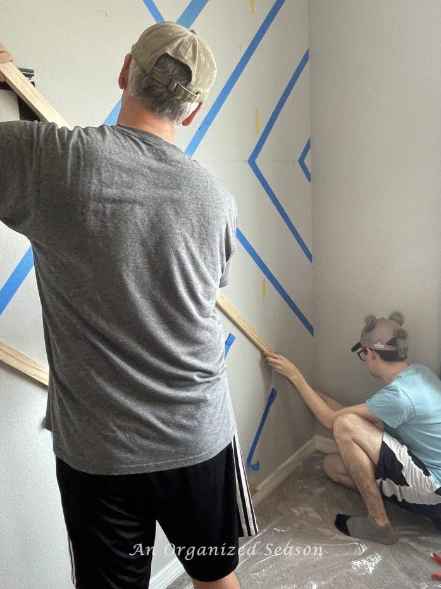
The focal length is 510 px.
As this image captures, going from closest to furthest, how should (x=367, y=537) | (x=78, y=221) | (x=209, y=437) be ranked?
(x=78, y=221), (x=209, y=437), (x=367, y=537)

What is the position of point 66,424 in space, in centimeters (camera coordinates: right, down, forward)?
(-32, 27, 107)

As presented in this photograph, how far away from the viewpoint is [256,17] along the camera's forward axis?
2.07 metres

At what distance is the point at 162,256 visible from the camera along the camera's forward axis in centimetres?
99

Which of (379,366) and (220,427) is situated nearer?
(220,427)

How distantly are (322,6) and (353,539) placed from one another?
2334mm

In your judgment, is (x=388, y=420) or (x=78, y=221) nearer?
(x=78, y=221)

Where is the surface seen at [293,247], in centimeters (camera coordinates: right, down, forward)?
(35, -23, 247)

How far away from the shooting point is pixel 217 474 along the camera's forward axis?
1.19 m

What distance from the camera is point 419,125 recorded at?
2179 millimetres

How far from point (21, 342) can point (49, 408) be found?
33 centimetres

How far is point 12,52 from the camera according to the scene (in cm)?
129

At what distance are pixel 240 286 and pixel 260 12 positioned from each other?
1.13 m

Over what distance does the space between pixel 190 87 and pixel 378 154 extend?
1.52m

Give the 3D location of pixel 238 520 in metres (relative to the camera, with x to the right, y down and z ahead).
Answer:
(0.05, 0.58, 1.30)

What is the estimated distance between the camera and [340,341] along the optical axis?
104 inches

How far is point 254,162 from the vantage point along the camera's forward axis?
2.15 meters

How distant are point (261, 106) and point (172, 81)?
1.24 m

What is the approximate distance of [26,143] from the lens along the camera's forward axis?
0.90 meters

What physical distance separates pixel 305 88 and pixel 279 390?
4.78 ft

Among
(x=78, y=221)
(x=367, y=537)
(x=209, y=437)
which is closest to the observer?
(x=78, y=221)

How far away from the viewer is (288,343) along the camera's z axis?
2.53 meters

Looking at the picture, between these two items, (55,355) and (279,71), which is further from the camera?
(279,71)
